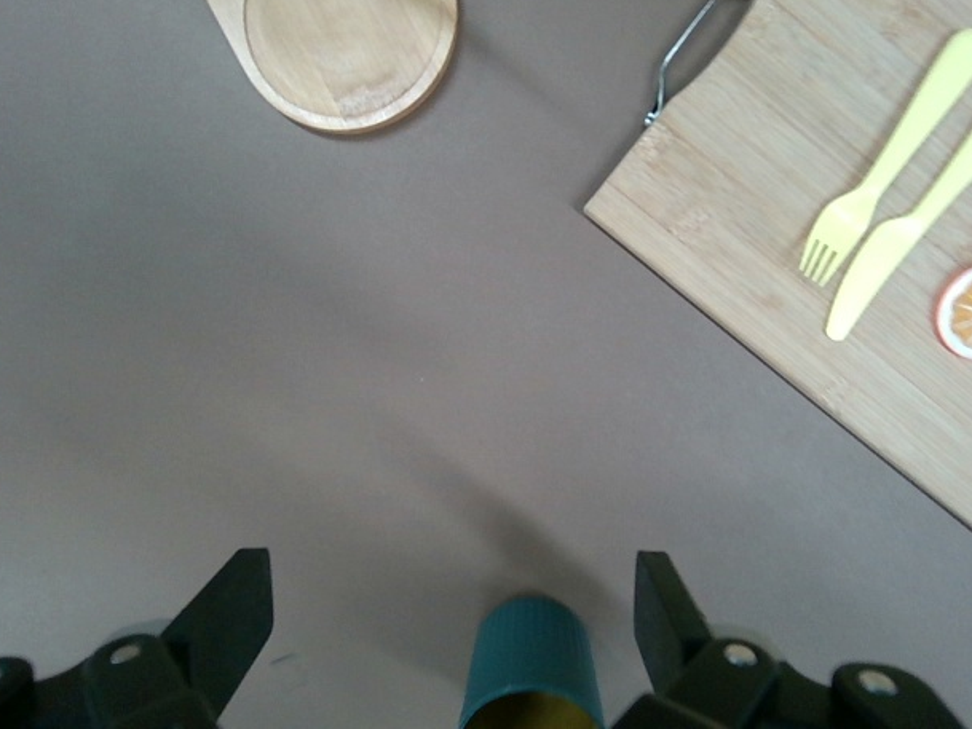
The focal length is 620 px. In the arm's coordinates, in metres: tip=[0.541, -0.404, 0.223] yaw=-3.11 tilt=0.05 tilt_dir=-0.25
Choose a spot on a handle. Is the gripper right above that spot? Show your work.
Handle: at (963, 55)
Spot straight below the gripper: (494, 423)
Offset right in the image ≈ 0.264 m
Offset up in the image ≈ 0.207 m
Image right, in the arm's axes = (cos(yaw), sin(yaw)) = (cos(-3.11), sin(-3.11)) = (-1.000, -0.032)
Image up, in the arm's axes = (-sin(yaw), cos(yaw)) = (0.032, -1.000)
Move = offset right × image right + offset up × image up = 0.264 × (-1.000, -0.032) + 0.207 × (0.032, -1.000) = (-0.257, -0.215) m
Target = tip + move = (0.541, -0.404) + (-0.257, -0.215) = (0.284, -0.619) m
Length of the move = √((-0.257)² + (-0.215)²) = 0.335 m
Lined up (within 0.02 m)? 0.335 ≥ 0.02, so no
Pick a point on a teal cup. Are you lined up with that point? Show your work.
Teal cup: at (530, 680)
Spot straight below the gripper: (494, 423)
Offset right in the image ≈ 0.020 m
Offset up in the image ≈ -0.119 m
Image right, in the arm's axes = (cos(yaw), sin(yaw)) = (cos(-3.11), sin(-3.11)) = (-1.000, -0.032)
Image up, in the arm's axes = (-sin(yaw), cos(yaw)) = (0.032, -1.000)
Move = offset right × image right + offset up × image up = 0.020 × (-1.000, -0.032) + (-0.119) × (0.032, -1.000) = (-0.024, 0.118) m
Target = tip + move = (0.541, -0.404) + (-0.024, 0.118) = (0.517, -0.286) m
Length of the move = √((-0.024)² + 0.118²) = 0.120 m
Lined up (within 0.02 m)? 0.120 ≥ 0.02, so no
